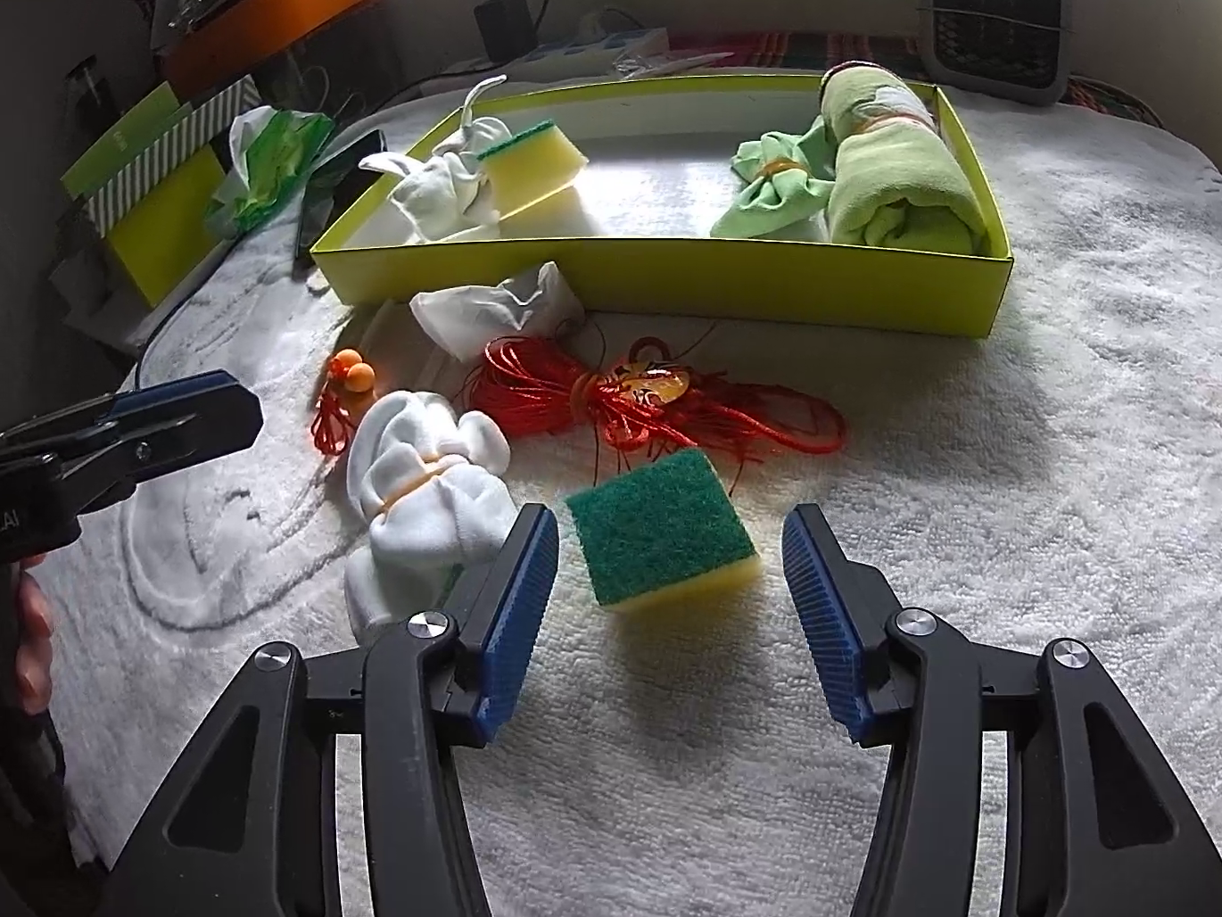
Suppose the green-and-yellow sponge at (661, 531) is centered in the frame; which way should the camera turn to center the black phone instead, left or right?
Answer:
left
Suppose the gripper picks items starting from the bottom of the frame and working up. Which of the black phone or the green-and-yellow sponge does it pick first?
Answer:
the green-and-yellow sponge
After rotating the photo 90 degrees clockwise, is the green-and-yellow sponge higher or lower than the black phone?
Answer:
lower
Would the green-and-yellow sponge need a longer hook than the black phone to pull it in to the camera?
Answer:
no
